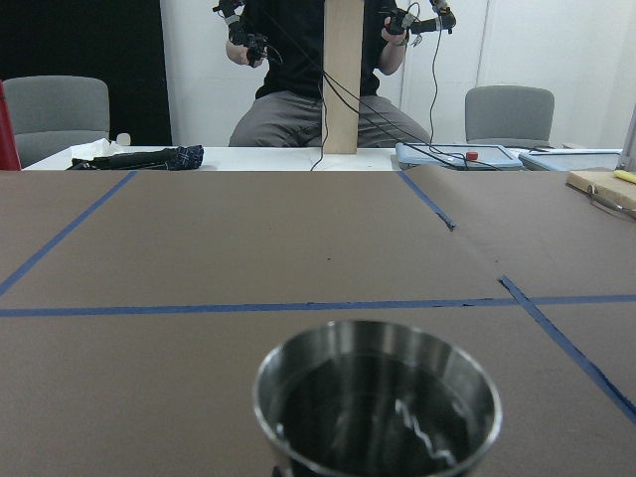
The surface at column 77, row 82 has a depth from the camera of 212.8 cm.
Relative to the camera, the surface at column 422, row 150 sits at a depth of 123.3 cm.
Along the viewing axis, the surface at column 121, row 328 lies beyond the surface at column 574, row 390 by 4.9 cm.
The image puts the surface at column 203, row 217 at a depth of 52.4 cm.
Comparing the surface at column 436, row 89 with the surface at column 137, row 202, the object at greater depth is the surface at column 436, row 89.
